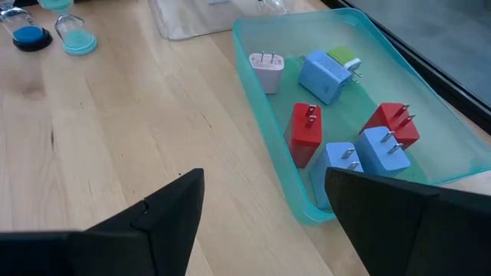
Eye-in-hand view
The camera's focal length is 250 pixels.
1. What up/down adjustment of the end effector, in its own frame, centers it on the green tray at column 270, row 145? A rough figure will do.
down by 5 centimetres
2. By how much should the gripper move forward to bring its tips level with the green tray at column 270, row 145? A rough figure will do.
16 centimetres
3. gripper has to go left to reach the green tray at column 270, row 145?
no
